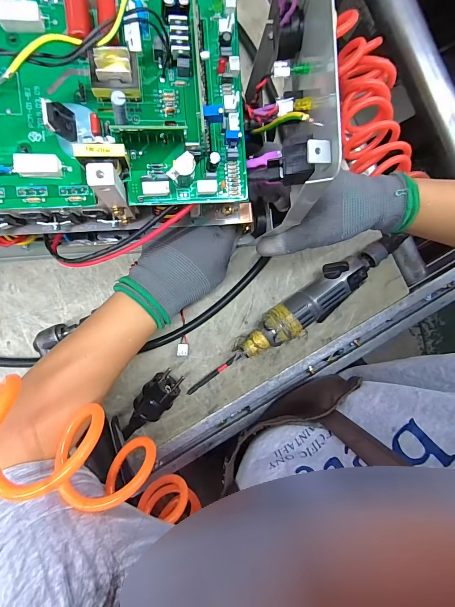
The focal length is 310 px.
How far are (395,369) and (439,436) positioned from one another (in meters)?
0.113

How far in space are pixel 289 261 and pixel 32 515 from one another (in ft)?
1.123

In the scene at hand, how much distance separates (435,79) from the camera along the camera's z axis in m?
0.426

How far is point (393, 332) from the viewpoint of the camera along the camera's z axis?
0.422 meters

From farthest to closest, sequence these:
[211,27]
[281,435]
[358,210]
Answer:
[281,435] → [358,210] → [211,27]

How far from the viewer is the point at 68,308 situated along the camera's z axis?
1.211ft

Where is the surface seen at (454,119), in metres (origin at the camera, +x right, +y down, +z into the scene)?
(0.313, -0.254, 0.432)

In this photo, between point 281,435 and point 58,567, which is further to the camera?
point 281,435

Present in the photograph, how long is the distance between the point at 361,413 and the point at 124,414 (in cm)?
26.9

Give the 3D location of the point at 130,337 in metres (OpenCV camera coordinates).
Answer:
(-0.086, 0.030, 0.274)

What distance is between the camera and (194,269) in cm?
28.8

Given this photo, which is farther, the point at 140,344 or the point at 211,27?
the point at 140,344

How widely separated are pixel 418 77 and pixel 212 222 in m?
0.395

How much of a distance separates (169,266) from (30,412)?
15.7 centimetres

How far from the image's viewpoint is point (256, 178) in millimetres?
206

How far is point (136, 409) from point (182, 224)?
0.218m

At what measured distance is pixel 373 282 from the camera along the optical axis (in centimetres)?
41.4

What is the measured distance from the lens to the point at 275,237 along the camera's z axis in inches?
11.70

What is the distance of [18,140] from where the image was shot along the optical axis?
176 mm

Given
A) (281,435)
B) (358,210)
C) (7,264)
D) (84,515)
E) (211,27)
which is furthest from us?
(7,264)

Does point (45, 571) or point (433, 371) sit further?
point (433, 371)

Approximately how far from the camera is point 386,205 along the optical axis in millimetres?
268

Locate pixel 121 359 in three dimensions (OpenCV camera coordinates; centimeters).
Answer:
(-9.2, 4.9, 27.1)
